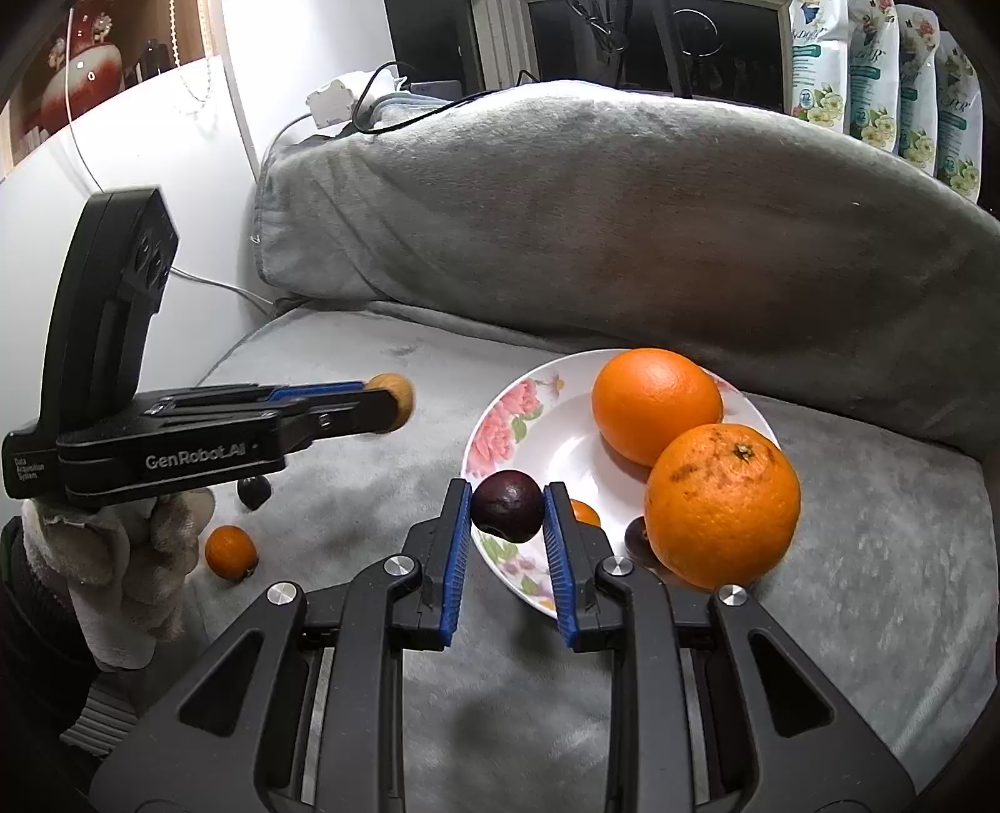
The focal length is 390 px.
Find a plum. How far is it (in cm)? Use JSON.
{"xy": [507, 505], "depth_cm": 10.9}
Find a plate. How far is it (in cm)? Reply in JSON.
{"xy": [494, 432], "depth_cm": 22.2}
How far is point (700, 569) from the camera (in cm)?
12.2
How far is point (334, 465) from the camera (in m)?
0.26
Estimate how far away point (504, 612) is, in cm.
16.9
